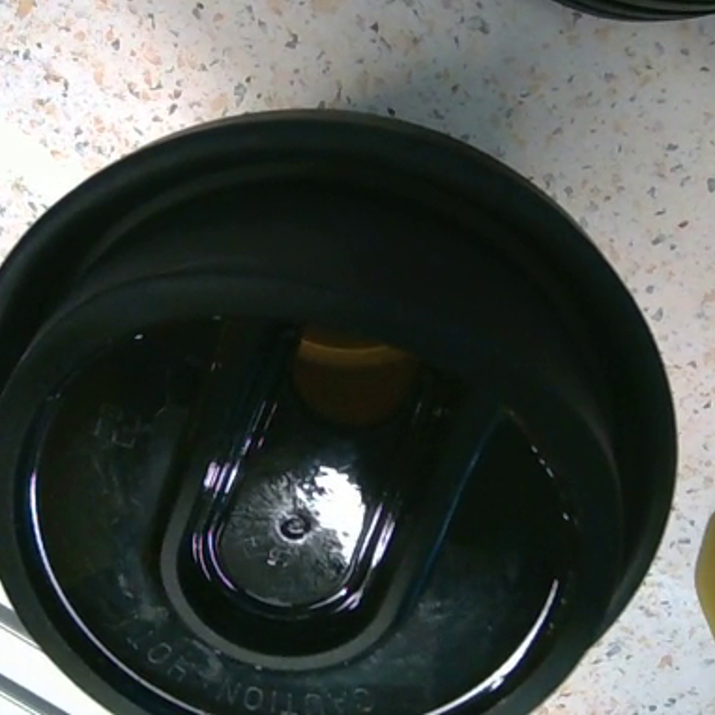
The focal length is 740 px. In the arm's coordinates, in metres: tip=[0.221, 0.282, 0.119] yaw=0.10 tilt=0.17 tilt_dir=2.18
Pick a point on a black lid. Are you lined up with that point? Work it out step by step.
Black lid: at (321, 433)
Where the gripper would land: (333, 545)
Error right in the picture ≈ 0.000 m
Error up in the picture ≈ 0.021 m
Picture right, in the arm's axes = (cos(yaw), sin(yaw)) = (cos(0.10), sin(0.10)) = (0.995, 0.100)
Picture up, in the arm's axes = (-sin(yaw), cos(yaw)) = (-0.100, 0.995)
Move = error right × picture right + error up × picture up = 0.000 × (0.995, 0.100) + 0.021 × (-0.100, 0.995) = (-0.002, 0.021) m
Target = tip + move = (0.221, 0.282) + (-0.002, 0.021) = (0.219, 0.303) m
Distance to move = √((-0.002)² + 0.021²) = 0.021 m
Lined up (within 0.02 m)? 0.021 ≥ 0.02, so no
